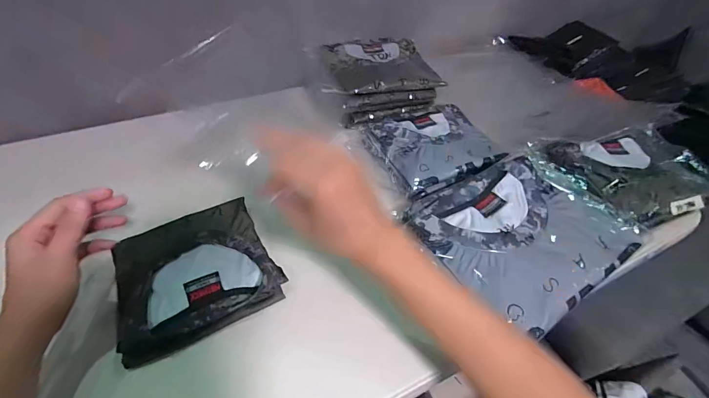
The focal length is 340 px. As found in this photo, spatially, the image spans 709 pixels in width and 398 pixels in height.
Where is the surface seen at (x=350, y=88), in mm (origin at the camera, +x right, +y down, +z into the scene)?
(-6, -190, 579)

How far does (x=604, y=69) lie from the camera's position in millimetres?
976

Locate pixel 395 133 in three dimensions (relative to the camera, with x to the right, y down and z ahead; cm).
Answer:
(7.1, -11.4, 58.6)

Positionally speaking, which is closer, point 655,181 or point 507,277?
point 507,277

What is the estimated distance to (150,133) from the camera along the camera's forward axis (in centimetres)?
58.2

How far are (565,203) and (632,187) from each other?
99 millimetres

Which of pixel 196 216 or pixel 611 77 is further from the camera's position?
pixel 611 77

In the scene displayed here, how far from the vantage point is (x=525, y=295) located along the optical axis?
388mm

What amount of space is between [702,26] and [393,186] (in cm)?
168.6

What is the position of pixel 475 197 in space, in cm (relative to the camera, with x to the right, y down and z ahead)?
(17.0, -0.2, 47.4)

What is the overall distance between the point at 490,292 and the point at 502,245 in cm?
6.2

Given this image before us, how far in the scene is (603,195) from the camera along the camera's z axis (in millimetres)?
482

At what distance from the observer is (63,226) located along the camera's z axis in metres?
0.316

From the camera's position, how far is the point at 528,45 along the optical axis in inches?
32.31

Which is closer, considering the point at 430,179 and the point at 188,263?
the point at 188,263

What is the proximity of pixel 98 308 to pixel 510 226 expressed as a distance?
0.523m

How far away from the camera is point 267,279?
0.396 m

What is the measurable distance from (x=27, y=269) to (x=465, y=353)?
15.80 inches

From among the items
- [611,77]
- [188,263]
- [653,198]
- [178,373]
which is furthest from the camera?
[611,77]

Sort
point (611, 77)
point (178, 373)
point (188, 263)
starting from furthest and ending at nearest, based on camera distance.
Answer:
point (611, 77) → point (188, 263) → point (178, 373)

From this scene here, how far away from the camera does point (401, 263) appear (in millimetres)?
315

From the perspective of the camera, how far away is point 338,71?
624 mm

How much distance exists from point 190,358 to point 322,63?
0.530 m
